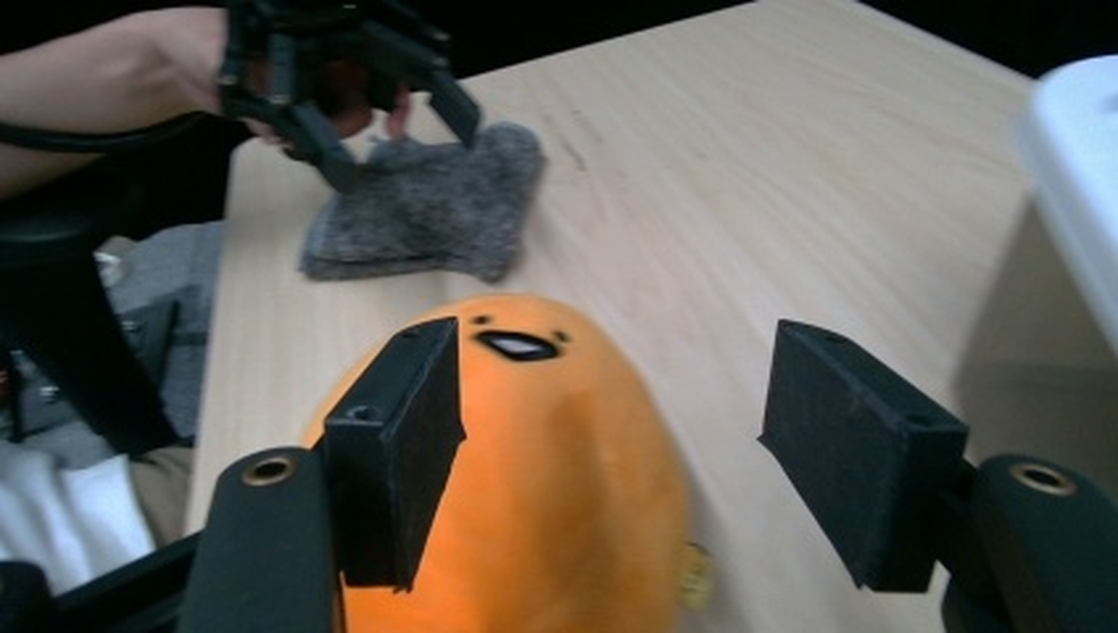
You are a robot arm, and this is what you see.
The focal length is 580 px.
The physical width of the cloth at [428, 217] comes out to 128 millimeters.
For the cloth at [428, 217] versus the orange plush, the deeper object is the cloth.
